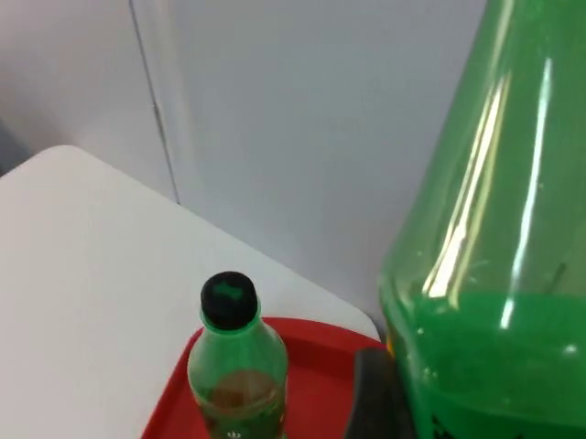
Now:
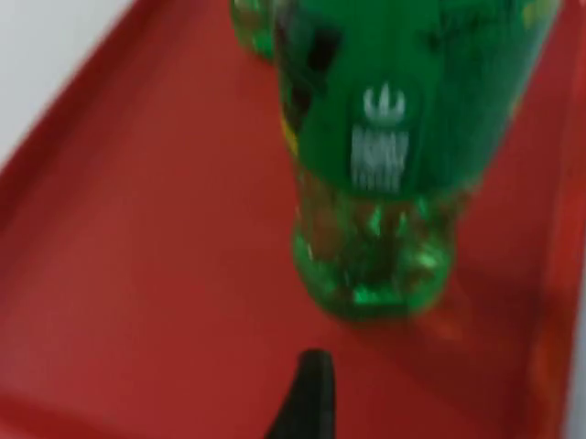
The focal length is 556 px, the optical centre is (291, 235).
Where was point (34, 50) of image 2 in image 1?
out of view
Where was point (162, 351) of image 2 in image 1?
out of view
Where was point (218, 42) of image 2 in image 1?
out of view
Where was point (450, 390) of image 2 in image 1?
out of view
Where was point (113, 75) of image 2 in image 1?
out of view
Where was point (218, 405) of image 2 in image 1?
out of view
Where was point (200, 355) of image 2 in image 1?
out of view
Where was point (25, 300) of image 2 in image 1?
out of view
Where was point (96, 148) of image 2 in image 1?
out of view
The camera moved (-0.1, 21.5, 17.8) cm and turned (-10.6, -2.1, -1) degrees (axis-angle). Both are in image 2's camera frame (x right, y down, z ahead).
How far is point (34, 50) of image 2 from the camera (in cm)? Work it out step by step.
Same point in image 1: out of view, so can't triangulate
Estimated depth ≈ 33.0 cm
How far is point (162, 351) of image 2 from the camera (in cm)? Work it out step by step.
Same point in image 1: out of view, so can't triangulate
Estimated depth ≈ 22.2 cm
